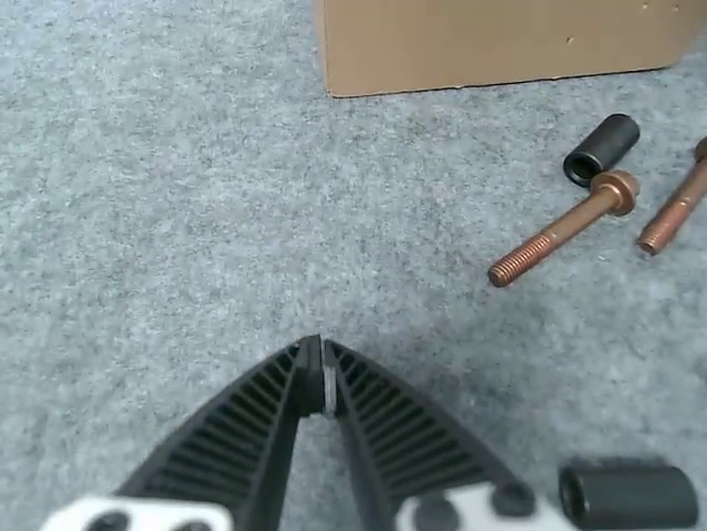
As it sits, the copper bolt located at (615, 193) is 1.7 cm tall.
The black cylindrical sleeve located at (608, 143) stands 1.7 cm high.
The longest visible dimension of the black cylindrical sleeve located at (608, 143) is 3.7 cm.
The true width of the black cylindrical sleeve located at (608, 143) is 1.7 cm.
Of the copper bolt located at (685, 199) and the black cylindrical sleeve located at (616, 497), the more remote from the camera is the copper bolt.
